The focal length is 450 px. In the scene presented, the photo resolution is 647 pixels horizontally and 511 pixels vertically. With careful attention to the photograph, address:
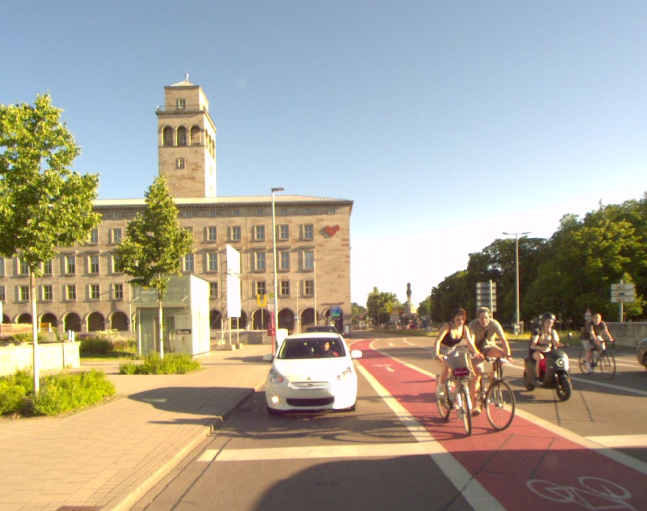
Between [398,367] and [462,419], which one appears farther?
[398,367]

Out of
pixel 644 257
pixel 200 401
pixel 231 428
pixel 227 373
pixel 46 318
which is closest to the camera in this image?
pixel 231 428

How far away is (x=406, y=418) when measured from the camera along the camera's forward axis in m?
7.65

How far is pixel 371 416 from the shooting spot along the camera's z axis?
26.2 ft

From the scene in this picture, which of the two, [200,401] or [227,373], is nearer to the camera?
[200,401]

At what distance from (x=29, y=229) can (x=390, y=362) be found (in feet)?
46.4

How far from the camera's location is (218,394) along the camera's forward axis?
1061 centimetres

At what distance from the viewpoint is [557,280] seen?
63.9 meters

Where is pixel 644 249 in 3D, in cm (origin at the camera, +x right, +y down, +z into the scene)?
(4248, -56, 6080)

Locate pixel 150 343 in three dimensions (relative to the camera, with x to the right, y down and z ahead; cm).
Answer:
(-880, 445, 2222)

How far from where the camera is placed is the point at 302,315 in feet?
215

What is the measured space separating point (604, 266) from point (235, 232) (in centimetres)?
5234

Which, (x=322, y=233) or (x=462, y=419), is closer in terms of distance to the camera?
(x=462, y=419)

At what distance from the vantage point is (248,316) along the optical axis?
229 ft

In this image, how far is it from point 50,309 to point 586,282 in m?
79.0

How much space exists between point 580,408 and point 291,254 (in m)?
60.7

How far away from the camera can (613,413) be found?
290 inches

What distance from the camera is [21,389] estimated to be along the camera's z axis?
29.6 ft

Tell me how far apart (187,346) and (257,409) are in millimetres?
13908

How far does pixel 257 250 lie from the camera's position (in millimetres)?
67821

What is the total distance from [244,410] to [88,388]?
10.4 feet

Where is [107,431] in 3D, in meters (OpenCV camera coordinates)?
(-3.49, 2.81, 6.82)

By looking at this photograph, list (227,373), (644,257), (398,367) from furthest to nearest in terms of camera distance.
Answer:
(644,257), (398,367), (227,373)
